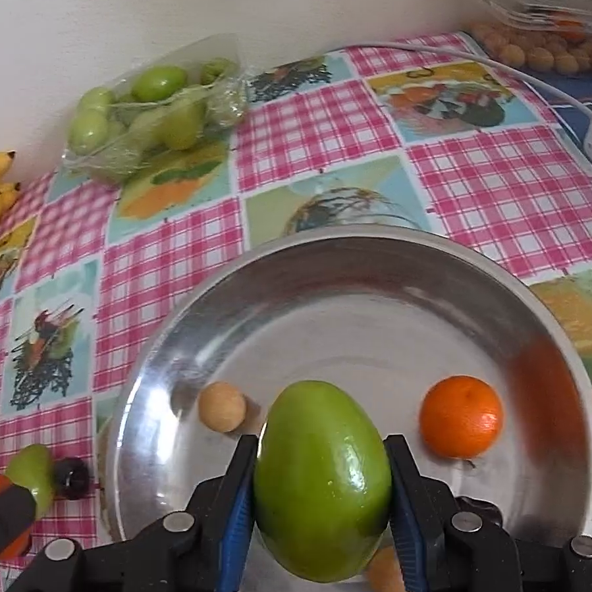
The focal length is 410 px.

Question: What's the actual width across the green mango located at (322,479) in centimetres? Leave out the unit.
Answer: 3.4

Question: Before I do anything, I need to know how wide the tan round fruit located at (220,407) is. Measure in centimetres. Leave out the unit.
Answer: 2.7

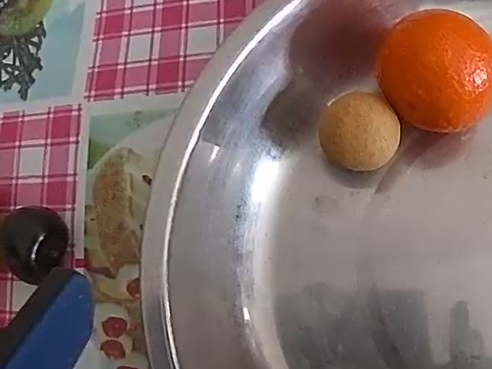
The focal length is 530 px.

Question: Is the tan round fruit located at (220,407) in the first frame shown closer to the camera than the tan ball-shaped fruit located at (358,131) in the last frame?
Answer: nope

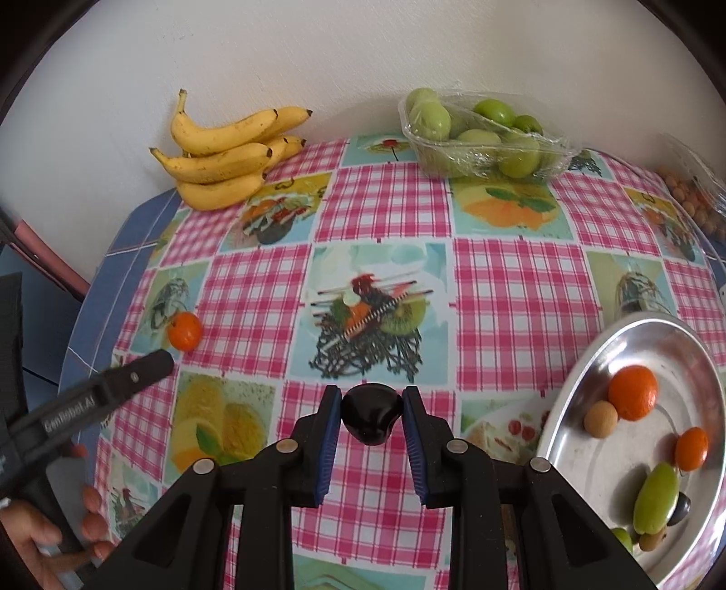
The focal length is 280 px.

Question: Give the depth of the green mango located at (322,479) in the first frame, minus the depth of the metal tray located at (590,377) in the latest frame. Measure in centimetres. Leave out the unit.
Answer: -4.6

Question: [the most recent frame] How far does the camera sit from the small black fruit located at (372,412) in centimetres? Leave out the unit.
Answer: 10.7

